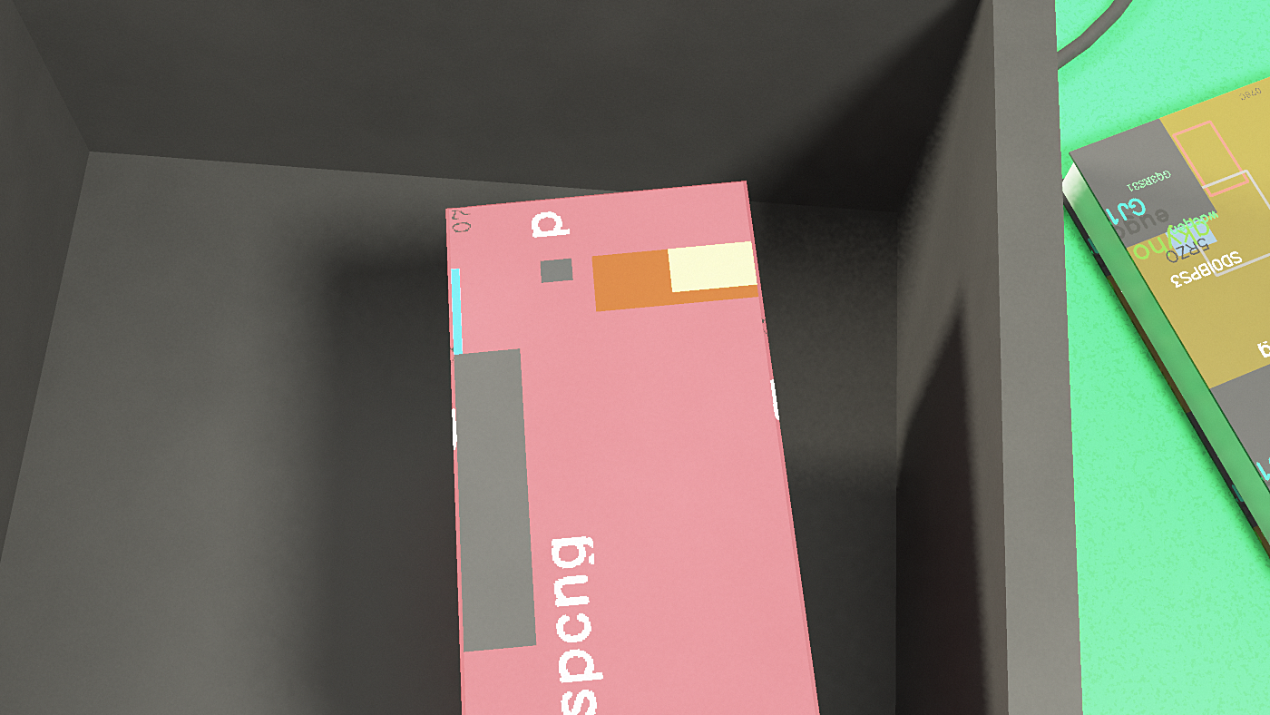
Q: Distance between the spot at pixel column 260, row 581 and the spot at pixel column 51, row 175 please
Measure in centimeters. Roughly is fine. Don't use digits.
A: twelve centimetres
Q: Find the distance between the spot at pixel column 260, row 581 and the camera. Measure in centimeters. Roughly is fine. Don't use digits.
A: forty-four centimetres
Q: How far is the spot at pixel column 736, row 602 from where the picture was taken, in centimeters? Roughly is fine. Don't use digits.
A: thirty-two centimetres
Q: need distance the spot at pixel column 736, row 602 to the spot at pixel column 942, row 285
Measure in centimeters. Roughly is fine. Don't use digits.
A: thirteen centimetres
